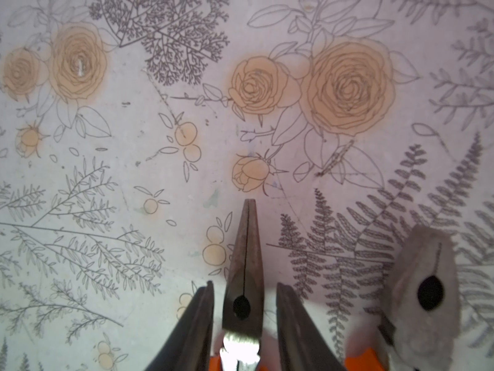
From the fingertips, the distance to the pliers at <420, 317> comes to 3 inches.
